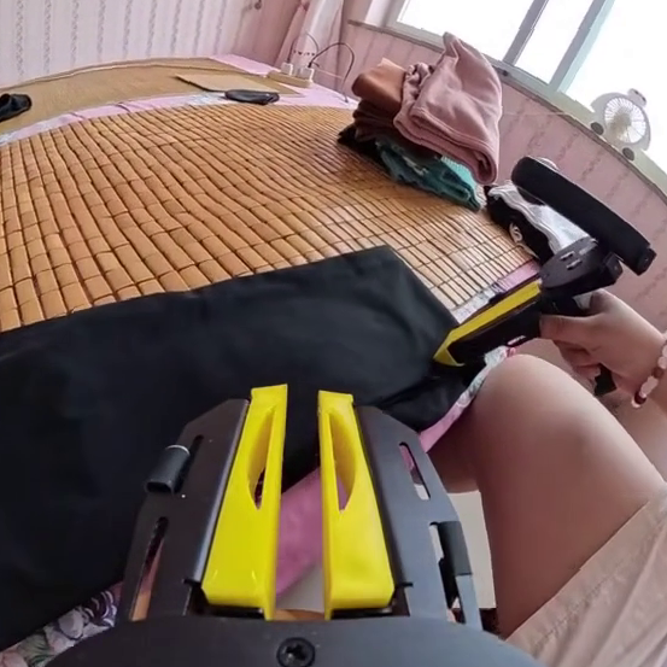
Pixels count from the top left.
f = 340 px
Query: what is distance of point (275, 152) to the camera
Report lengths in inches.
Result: Roughly 26.1 in from the viewpoint.
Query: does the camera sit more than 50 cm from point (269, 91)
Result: yes
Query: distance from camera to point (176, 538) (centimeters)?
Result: 6.0 cm or so.
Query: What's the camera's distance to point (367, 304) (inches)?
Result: That's 15.7 in.
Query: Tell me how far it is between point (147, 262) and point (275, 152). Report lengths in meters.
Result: It's about 0.436 m.
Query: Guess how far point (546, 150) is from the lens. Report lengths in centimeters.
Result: 132.7 cm.
